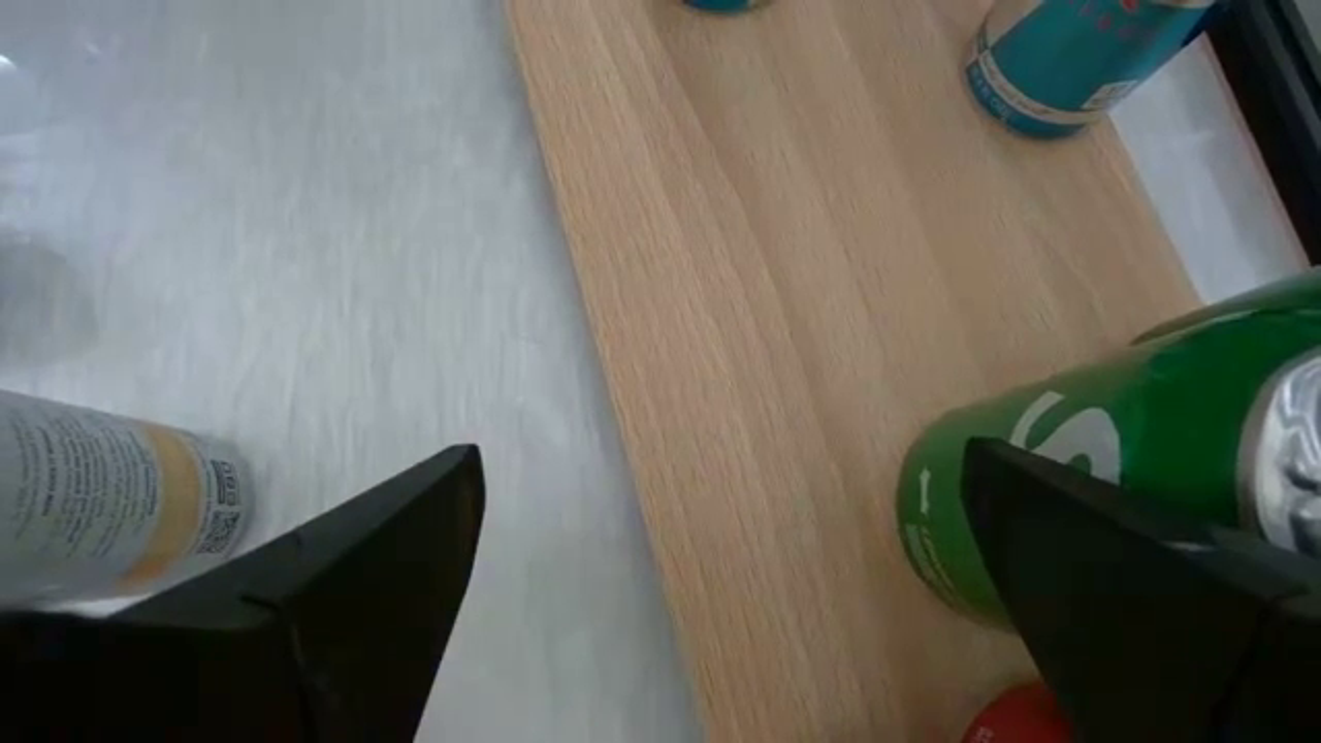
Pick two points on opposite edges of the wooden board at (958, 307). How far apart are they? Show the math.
Physical size ≈ 19.3 cm
Edge pixels: (613, 403), (1172, 248)
Apparent size = √((1172 - 613)² + (403 - 248)²) = 580 px
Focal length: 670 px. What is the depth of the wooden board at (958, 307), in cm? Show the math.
Distance = focal length × physical size / apparent size = 670 × 19.3 / 580 = 22.3 cm
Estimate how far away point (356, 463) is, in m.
0.249
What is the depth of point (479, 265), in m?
0.267
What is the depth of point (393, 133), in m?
0.280
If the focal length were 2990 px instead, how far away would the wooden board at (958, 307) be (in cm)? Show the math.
Distance = focal length × physical size / apparent size = 2990 × 19.3 / 580 = 99.5 cm
